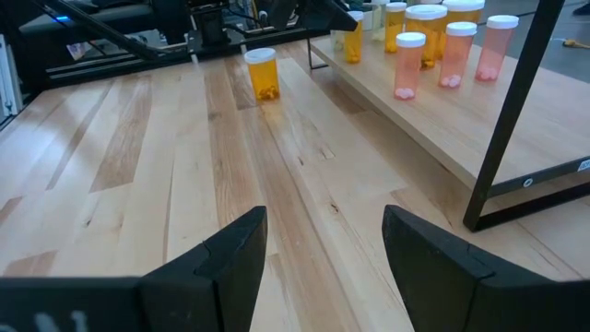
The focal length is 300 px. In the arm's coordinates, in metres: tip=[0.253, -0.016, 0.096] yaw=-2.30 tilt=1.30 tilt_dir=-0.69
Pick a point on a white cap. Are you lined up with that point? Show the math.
White cap: at (501, 21)
Spot straight below the gripper: below the image
Offset right in the image ~ 0.189 m
Offset up in the image ~ 0.246 m
Image right, in the arm's axes = (cos(yaw), sin(yaw)) = (cos(-2.30), sin(-2.30)) = (-0.666, -0.746)
Image up, in the arm's axes = (-sin(yaw), cos(yaw)) = (0.746, -0.666)
Move = offset right * image right + offset up * image up = 0.189 * (-0.666, -0.746) + 0.246 * (0.746, -0.666) = (0.058, -0.305) m
Goal = tip + move = (0.253, -0.016) + (0.058, -0.305) = (0.311, -0.321) m
Distance to move = sqrt(0.058**2 + (-0.305)**2) = 0.310 m
Lined up (within 0.02 m)? 0.310 >= 0.02, so no
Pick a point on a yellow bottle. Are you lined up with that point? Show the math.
Yellow bottle: at (425, 15)
Spot straight below the gripper: below the image
Offset right in the image ~ 0.128 m
Offset up in the image ~ 0.285 m
Image right, in the arm's axes = (cos(yaw), sin(yaw)) = (cos(-2.30), sin(-2.30)) = (-0.666, -0.746)
Image up, in the arm's axes = (-sin(yaw), cos(yaw)) = (0.746, -0.666)
Move = offset right * image right + offset up * image up = 0.128 * (-0.666, -0.746) + 0.285 * (0.746, -0.666) = (0.127, -0.285) m
Goal = tip + move = (0.253, -0.016) + (0.127, -0.285) = (0.380, -0.301) m
Distance to move = sqrt(0.127**2 + (-0.285)**2) = 0.312 m
Lined up (within 0.02 m)? 0.312 >= 0.02, so no
